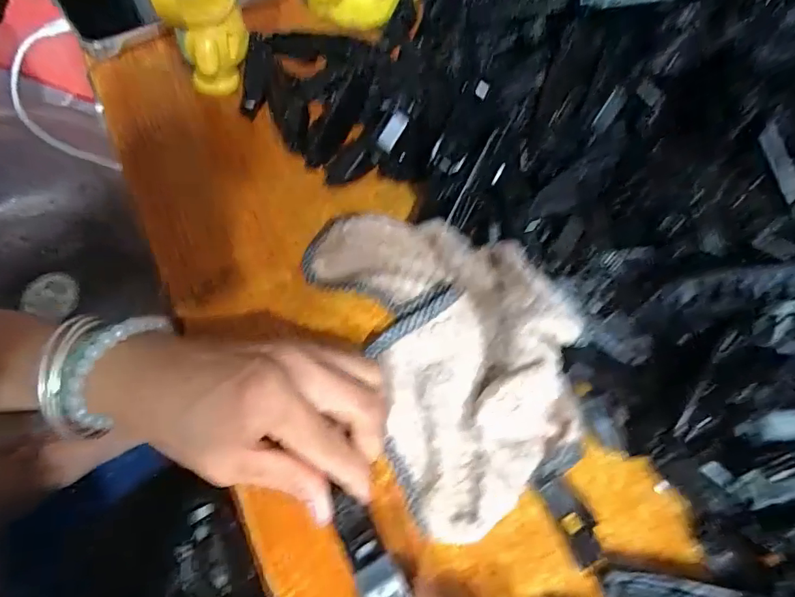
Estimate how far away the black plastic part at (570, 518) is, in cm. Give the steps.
Edge pixels: (550, 479), (601, 570)
Physical size: about 5.1 cm
Apparent size = sqrt((601 - 550)^2 + (570 - 479)^2) = 104 px
Focal length: about 480 px
Depth = focal length * physical size / apparent size = 480 * 5.1 / 104 = 23.5 cm
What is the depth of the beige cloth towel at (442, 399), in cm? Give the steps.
Edge pixels: (338, 217), (482, 539)
Physical size: about 18.7 cm
Apparent size = sqrt((482 - 338)^2 + (539 - 217)^2) = 353 px
Depth = focal length * physical size / apparent size = 480 * 18.7 / 353 = 25.4 cm
